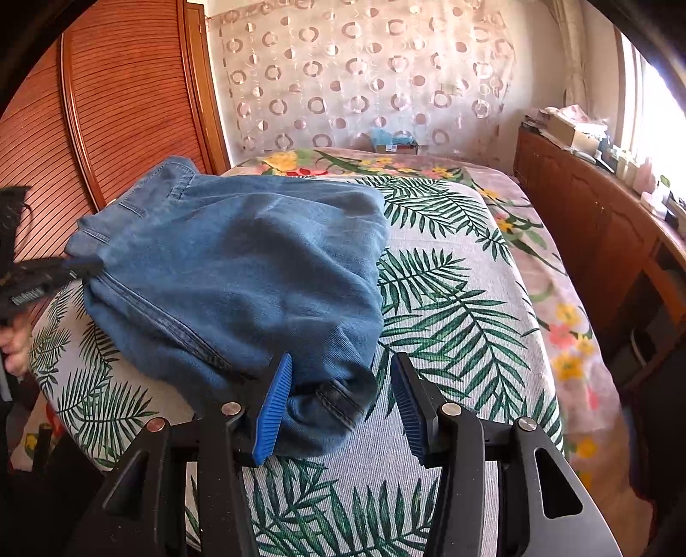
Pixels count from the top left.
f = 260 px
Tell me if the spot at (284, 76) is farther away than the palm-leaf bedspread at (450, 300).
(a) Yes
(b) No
a
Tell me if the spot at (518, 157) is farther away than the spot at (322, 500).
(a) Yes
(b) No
a
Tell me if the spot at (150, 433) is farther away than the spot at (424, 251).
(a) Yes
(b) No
b
